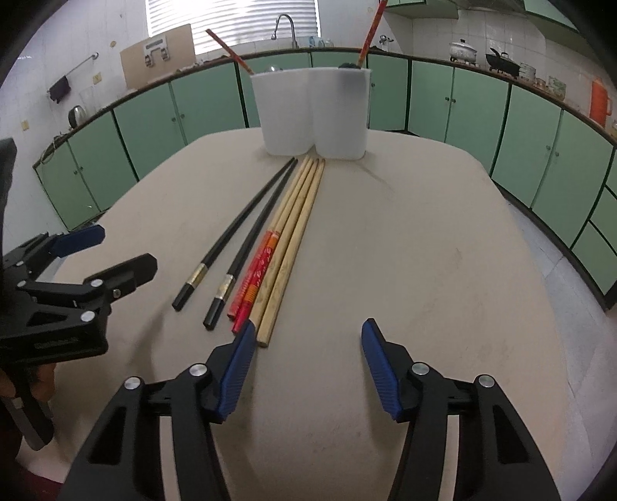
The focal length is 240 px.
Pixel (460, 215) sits nineteen centimetres from the camera.
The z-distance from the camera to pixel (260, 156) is thirty-one centimetres.
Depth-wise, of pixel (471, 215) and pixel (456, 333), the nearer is pixel (456, 333).
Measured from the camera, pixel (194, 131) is one hundred twenty-six centimetres away.
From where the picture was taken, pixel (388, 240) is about eighteen centimetres away.
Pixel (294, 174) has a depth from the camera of twenty-six centimetres.
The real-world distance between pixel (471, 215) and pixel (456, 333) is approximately fourteen centimetres.
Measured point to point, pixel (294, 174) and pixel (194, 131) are one hundred forty-five centimetres apart.
